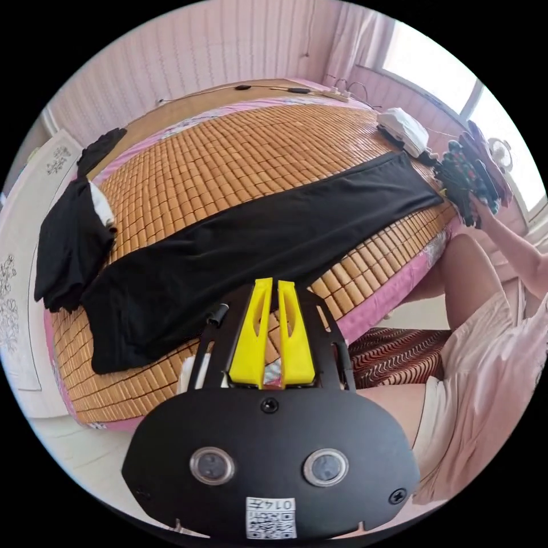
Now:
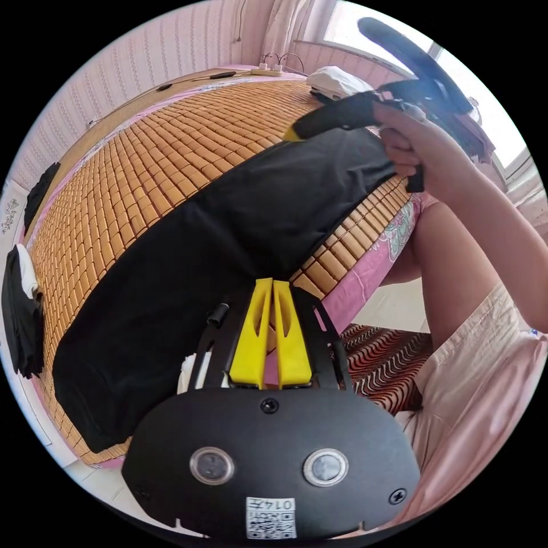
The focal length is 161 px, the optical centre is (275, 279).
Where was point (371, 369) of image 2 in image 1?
[404, 350]
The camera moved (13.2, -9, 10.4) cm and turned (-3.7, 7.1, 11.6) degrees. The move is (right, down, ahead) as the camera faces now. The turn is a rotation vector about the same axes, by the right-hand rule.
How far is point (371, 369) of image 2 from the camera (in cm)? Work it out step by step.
Match in image 1: (404, 350)
Lens distortion: too large to triangulate
Depth by eye ≈ 27.2 cm
